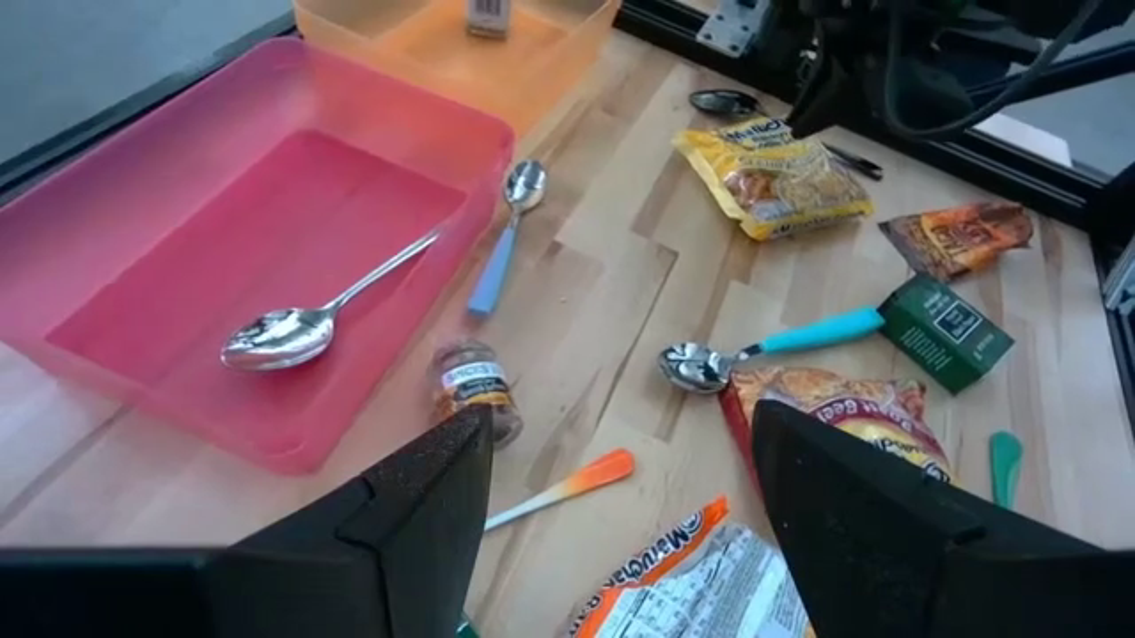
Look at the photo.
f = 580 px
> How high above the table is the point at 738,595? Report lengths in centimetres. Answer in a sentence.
Its height is 3.6 cm.
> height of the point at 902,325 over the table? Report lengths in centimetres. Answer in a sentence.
It's 1.7 cm up.
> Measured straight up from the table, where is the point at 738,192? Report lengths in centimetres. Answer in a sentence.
It's 2.4 cm up.
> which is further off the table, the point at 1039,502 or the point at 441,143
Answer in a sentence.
It's the point at 441,143.
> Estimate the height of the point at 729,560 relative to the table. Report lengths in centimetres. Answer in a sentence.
Its height is 3.5 cm.
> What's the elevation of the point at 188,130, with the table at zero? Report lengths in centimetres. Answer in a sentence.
Its height is 2.2 cm.
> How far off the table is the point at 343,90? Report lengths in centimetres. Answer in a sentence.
Its height is 4.6 cm.
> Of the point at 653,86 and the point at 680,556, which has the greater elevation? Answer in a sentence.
The point at 680,556 is higher.
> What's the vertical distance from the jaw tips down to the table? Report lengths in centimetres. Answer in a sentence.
I'd estimate 21.0 cm.
